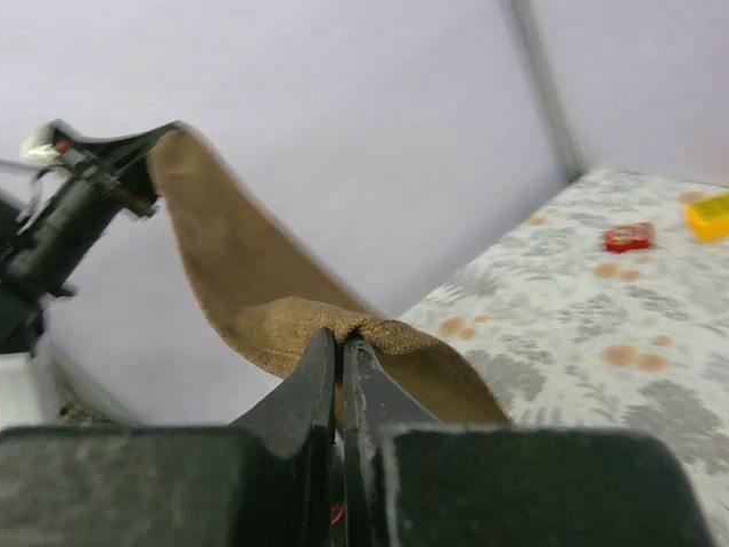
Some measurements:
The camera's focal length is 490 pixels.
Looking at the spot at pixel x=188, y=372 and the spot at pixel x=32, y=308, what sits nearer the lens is the spot at pixel x=32, y=308.
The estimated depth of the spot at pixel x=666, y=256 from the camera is 30.1 in.
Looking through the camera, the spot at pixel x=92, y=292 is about 30.3 in away.
